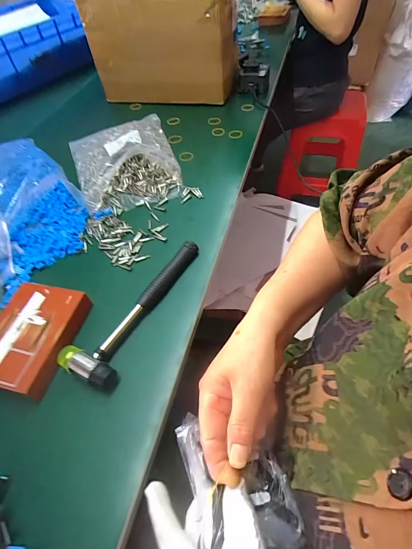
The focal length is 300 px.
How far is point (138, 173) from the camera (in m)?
0.595
